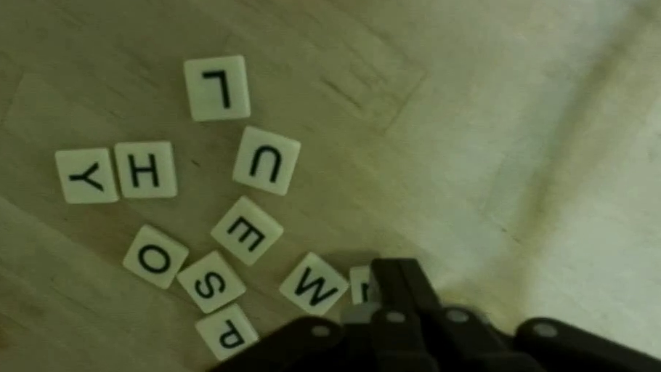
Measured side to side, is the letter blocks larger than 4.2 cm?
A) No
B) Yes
A)
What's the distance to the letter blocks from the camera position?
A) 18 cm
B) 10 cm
A)
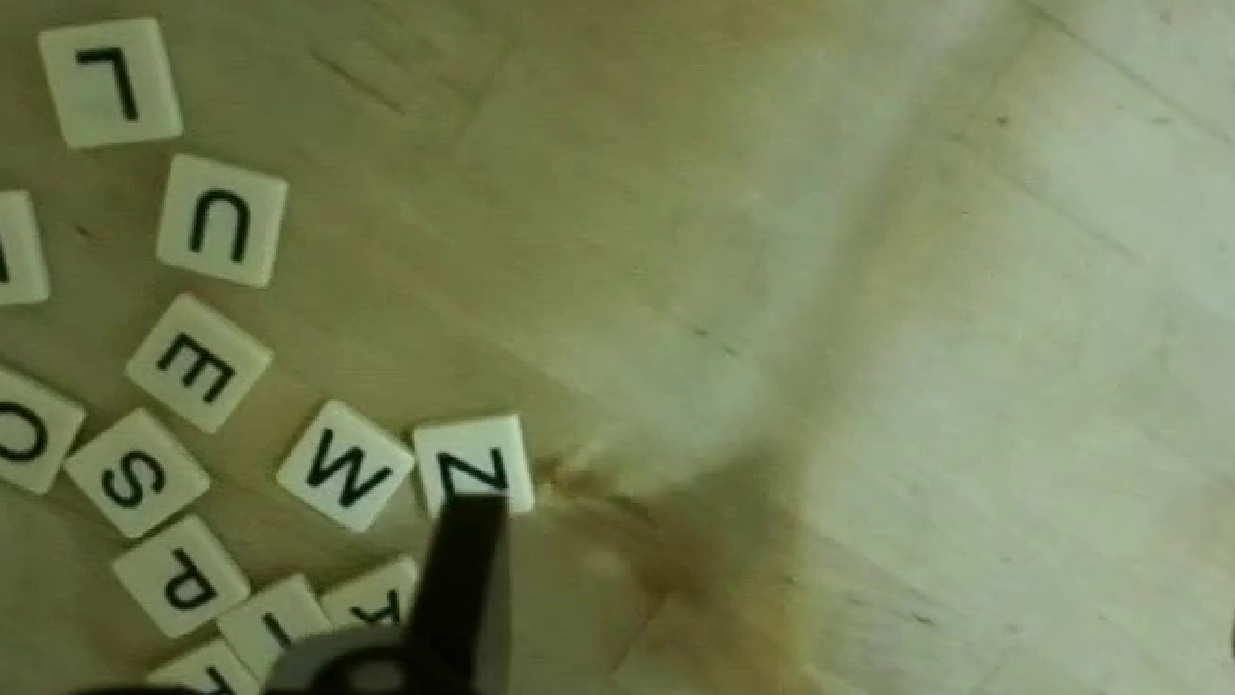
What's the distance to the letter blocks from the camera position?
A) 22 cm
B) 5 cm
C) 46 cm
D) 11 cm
A)
